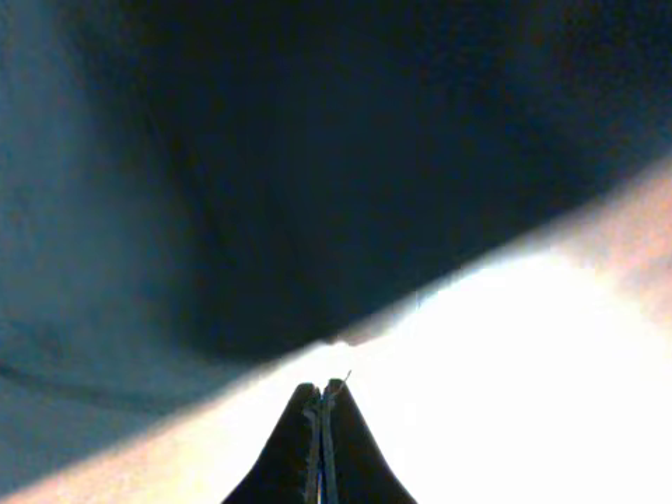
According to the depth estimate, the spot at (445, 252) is 92 millimeters from the camera.
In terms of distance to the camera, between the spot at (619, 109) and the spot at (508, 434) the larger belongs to the spot at (508, 434).
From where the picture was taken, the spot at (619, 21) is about 74 millimeters away.
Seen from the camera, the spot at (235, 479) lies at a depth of 133 millimeters.
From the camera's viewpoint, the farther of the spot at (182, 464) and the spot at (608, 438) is the spot at (182, 464).
